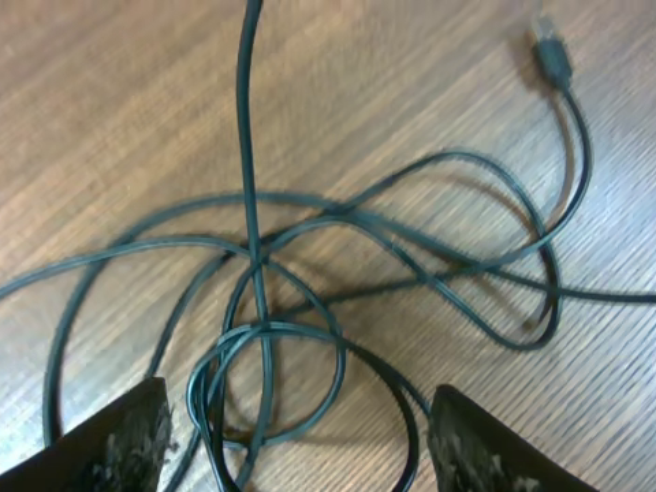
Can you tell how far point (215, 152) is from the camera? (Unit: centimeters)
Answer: It's roughly 19 centimeters from the lens.
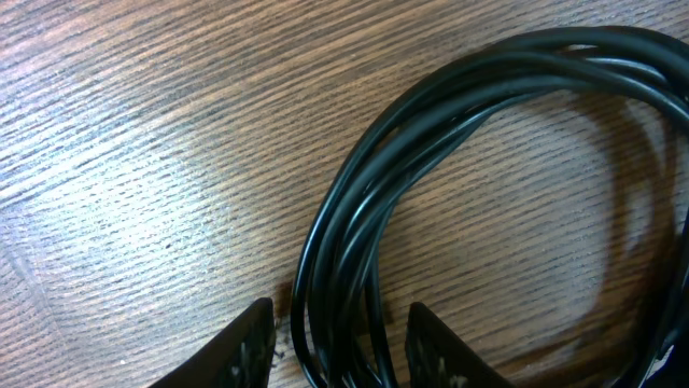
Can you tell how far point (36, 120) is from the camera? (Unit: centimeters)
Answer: It's roughly 9 centimeters from the lens.
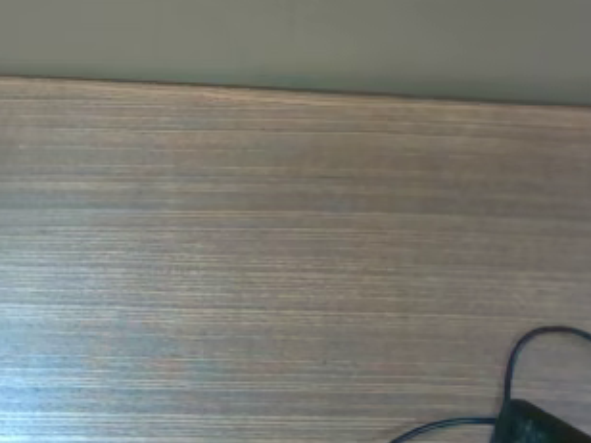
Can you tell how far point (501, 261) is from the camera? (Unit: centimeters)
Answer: It's roughly 45 centimeters from the lens.
